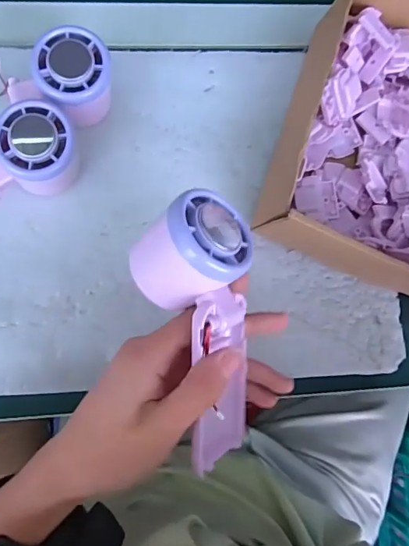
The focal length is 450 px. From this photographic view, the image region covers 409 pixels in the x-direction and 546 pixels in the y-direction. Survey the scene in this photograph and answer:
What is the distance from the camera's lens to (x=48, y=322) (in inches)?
13.42

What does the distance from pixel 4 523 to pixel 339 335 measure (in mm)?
275

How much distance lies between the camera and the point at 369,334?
381mm

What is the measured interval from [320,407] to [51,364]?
0.368 meters

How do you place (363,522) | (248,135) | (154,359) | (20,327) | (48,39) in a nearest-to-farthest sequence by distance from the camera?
(154,359) < (48,39) < (20,327) < (248,135) < (363,522)

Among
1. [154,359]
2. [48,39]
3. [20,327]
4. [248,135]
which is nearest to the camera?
[154,359]

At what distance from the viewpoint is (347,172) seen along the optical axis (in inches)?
14.79

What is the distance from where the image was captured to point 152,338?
0.848 ft

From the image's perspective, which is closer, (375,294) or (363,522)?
(375,294)

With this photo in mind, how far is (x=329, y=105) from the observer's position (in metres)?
0.355

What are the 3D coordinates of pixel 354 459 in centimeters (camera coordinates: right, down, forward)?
(17.5, 21.7, 55.9)

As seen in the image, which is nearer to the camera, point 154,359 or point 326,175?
point 154,359

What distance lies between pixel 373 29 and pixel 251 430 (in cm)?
42.0

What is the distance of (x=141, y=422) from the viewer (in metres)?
0.246

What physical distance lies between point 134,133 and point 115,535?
0.967ft

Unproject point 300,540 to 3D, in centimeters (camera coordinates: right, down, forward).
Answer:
(8.7, 24.7, 43.8)

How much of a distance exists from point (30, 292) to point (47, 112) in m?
0.134

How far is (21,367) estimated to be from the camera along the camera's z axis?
1.088ft

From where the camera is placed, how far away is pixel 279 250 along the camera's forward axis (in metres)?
0.377

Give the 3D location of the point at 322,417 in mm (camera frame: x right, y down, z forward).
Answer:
(142, 175, 574)

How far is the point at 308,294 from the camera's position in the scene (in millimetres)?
380

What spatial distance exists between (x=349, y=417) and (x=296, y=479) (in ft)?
0.326
